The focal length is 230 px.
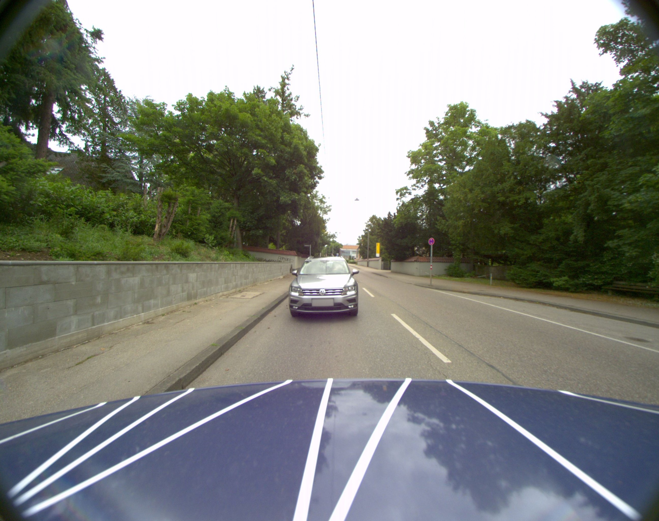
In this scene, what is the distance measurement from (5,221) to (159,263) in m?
3.01

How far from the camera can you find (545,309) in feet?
28.0

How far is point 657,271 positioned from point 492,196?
678 cm

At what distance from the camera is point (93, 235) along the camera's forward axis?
22.3 feet

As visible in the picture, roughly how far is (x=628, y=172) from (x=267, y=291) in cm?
1512

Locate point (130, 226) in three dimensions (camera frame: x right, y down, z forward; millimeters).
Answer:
(-7394, -1331, 8528)

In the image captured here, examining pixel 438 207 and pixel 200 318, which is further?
pixel 438 207

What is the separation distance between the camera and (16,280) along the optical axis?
9.38 feet

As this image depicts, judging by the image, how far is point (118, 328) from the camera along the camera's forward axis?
4238 millimetres

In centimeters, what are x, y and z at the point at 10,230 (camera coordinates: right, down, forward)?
(-718, -73, 519)

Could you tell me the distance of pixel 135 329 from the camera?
4606 mm

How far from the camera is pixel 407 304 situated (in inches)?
330

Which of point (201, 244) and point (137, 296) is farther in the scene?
point (201, 244)

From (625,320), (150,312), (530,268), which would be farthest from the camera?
(530,268)

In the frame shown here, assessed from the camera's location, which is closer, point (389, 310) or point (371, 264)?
point (389, 310)

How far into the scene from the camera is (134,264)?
240 inches

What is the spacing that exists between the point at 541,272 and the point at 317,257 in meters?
67.6

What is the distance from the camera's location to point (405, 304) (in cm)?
843

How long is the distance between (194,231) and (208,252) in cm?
144

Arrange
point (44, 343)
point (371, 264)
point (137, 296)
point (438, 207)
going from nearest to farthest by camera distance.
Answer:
1. point (44, 343)
2. point (137, 296)
3. point (438, 207)
4. point (371, 264)

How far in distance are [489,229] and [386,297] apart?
9.88 meters

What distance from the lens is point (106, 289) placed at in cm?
402

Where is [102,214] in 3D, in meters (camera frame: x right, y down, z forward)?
(-7.36, -1.57, 7.47)
